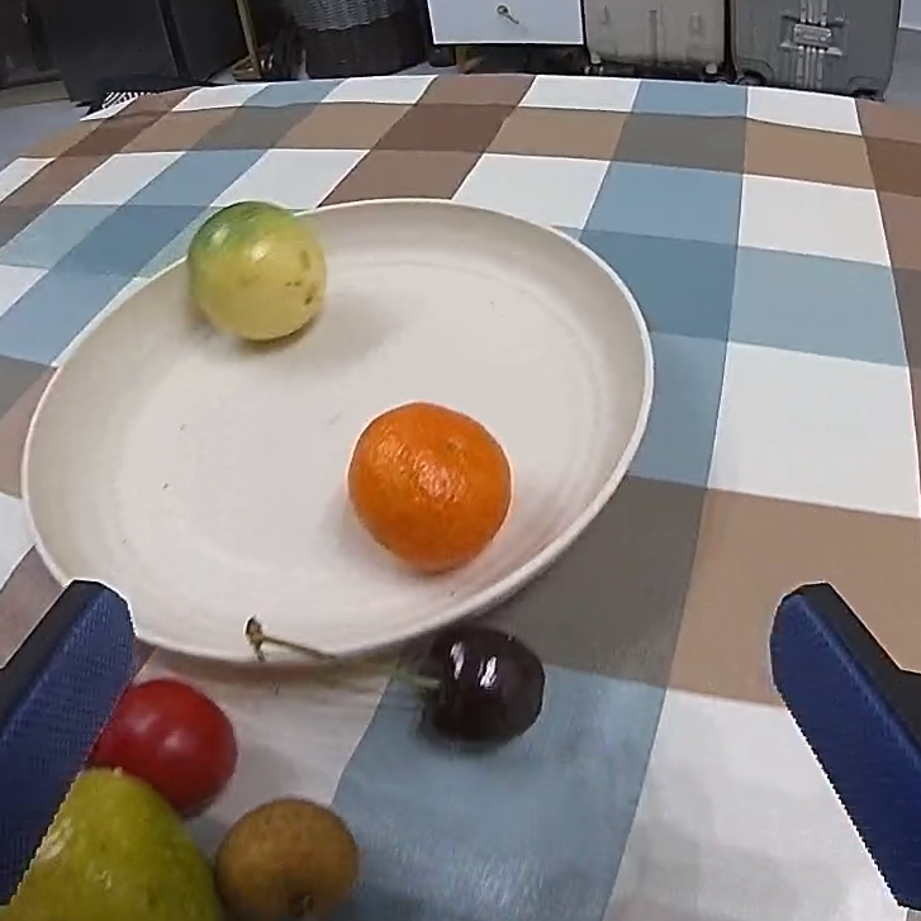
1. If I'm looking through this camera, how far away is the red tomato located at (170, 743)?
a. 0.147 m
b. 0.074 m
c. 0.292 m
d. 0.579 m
a
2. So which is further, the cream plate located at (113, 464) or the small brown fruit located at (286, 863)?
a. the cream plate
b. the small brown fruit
a
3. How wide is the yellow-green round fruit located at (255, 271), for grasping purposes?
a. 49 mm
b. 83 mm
a
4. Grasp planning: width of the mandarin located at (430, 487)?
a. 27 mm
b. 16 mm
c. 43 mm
c
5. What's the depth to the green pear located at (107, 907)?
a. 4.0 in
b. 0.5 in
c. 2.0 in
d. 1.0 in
a
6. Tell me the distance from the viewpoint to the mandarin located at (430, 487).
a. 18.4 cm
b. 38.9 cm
a
